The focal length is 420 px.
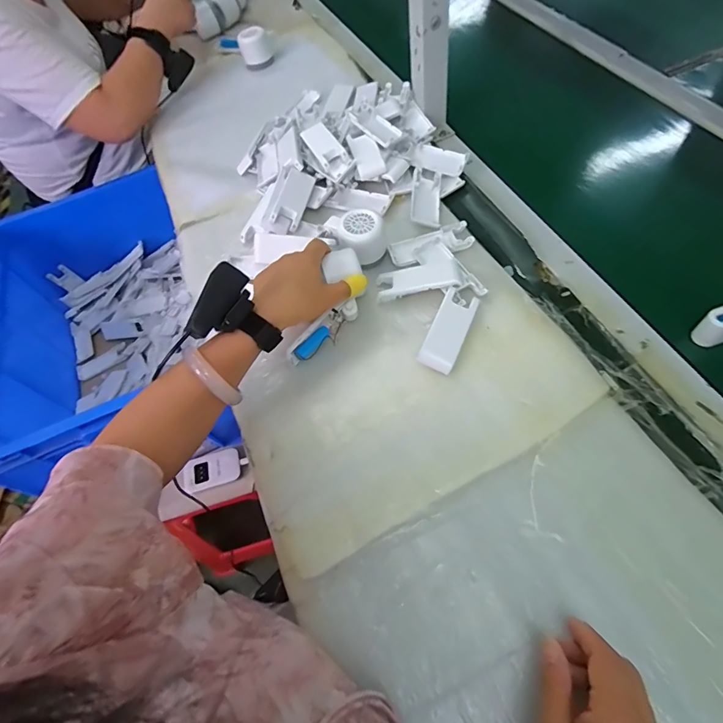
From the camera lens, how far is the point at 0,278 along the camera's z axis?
76.1 centimetres

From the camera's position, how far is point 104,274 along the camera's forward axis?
910mm

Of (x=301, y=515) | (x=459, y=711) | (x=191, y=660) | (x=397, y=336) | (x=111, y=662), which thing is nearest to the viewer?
(x=111, y=662)

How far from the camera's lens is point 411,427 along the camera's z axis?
427 mm

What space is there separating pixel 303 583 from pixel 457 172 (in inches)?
21.21

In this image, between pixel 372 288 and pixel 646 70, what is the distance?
621mm

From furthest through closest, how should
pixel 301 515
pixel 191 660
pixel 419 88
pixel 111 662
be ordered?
pixel 419 88
pixel 301 515
pixel 191 660
pixel 111 662

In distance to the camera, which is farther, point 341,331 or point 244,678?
point 341,331

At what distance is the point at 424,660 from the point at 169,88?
38.53 inches

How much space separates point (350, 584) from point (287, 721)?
0.124 meters

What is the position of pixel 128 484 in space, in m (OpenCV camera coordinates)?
(-0.176, 0.093, 0.320)

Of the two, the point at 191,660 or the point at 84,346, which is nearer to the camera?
the point at 191,660

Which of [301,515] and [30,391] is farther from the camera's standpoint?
[30,391]

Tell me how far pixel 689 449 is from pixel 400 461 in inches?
10.62

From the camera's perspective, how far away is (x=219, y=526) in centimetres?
109.0

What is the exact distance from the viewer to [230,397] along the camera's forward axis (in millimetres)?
408

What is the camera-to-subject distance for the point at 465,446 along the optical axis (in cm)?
41.4

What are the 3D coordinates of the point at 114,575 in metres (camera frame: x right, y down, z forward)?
(-0.135, 0.117, 0.231)

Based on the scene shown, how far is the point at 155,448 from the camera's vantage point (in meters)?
0.384

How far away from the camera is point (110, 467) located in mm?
331

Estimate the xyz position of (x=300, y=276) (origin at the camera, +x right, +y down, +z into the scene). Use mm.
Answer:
(-62, -87, 430)

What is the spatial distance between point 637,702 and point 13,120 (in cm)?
115.8

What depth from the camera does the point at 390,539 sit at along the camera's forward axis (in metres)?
0.382
